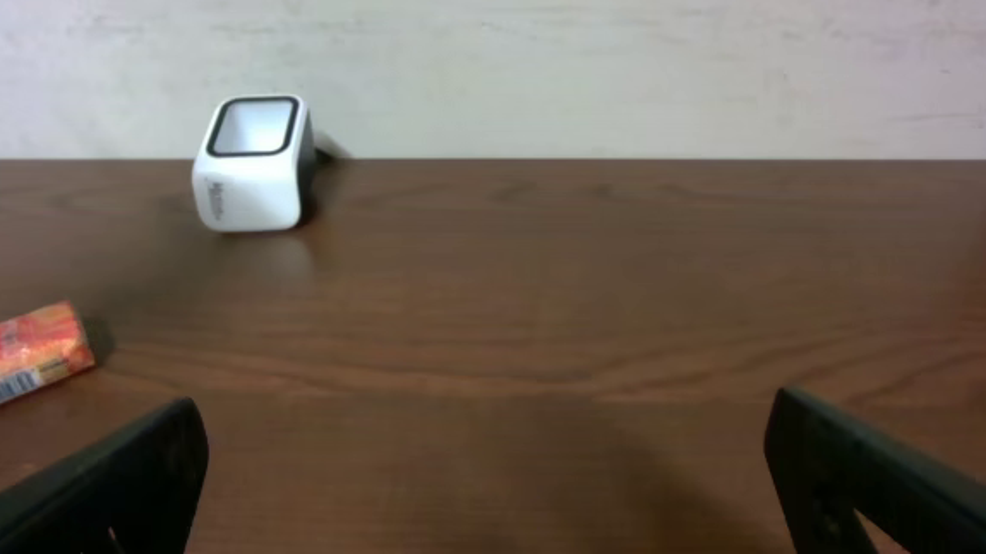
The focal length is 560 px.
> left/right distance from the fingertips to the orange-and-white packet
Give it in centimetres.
left 26.2
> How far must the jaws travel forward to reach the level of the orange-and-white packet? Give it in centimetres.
18.0
